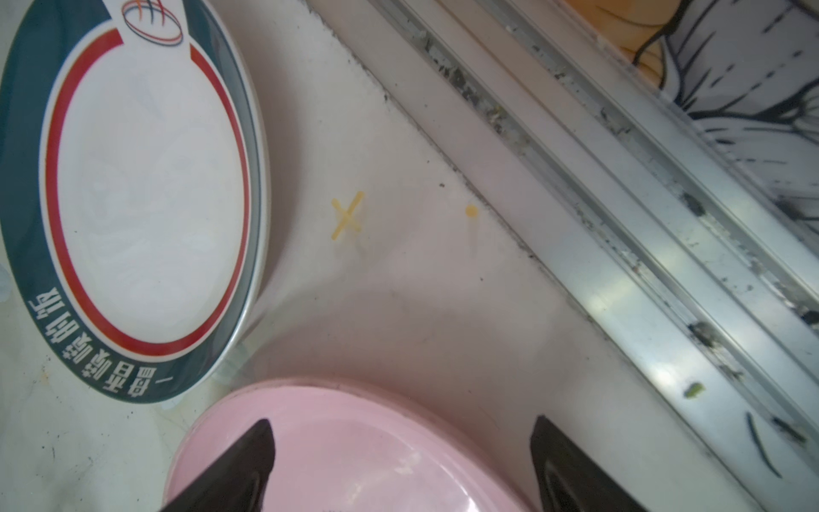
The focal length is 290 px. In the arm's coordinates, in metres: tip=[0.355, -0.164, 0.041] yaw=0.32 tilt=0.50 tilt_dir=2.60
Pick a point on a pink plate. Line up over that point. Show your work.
Pink plate: pixel (362, 455)
Going straight down, the gripper lands at: (429, 383)
Offset right in the picture ≈ -0.032 m
Offset up in the picture ≈ -0.041 m
Picture right, in the arm's axes = (cos(yaw), sin(yaw)) = (cos(0.32), sin(0.32)) = (0.949, 0.315)
Picture up, in the arm's axes = (-sin(yaw), cos(yaw)) = (-0.315, 0.949)
Move = offset right · picture right + offset up · picture up = -0.032 · (0.949, 0.315) + (-0.041) · (-0.315, 0.949) = (-0.017, -0.049) m
Target = tip + move = (0.355, -0.164) + (-0.017, -0.049) = (0.338, -0.213) m
Distance to move = √((-0.017)² + (-0.049)²) = 0.052 m
Lined up before moving (within 0.02 m)? 0.052 ≥ 0.02, so no
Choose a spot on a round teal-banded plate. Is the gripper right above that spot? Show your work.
Round teal-banded plate: pixel (135, 153)
Going straight down, the gripper lands at: (429, 383)
Offset right in the picture ≈ -0.171 m
Offset up in the picture ≈ 0.103 m
Picture right, in the arm's axes = (cos(yaw), sin(yaw)) = (cos(0.32), sin(0.32)) = (0.949, 0.315)
Picture up, in the arm's axes = (-sin(yaw), cos(yaw)) = (-0.315, 0.949)
Move = offset right · picture right + offset up · picture up = -0.171 · (0.949, 0.315) + 0.103 · (-0.315, 0.949) = (-0.195, 0.044) m
Target = tip + move = (0.355, -0.164) + (-0.195, 0.044) = (0.160, -0.120) m
Distance to move = √((-0.195)² + 0.044²) = 0.200 m
Lined up (within 0.02 m)? 0.200 ≥ 0.02, so no
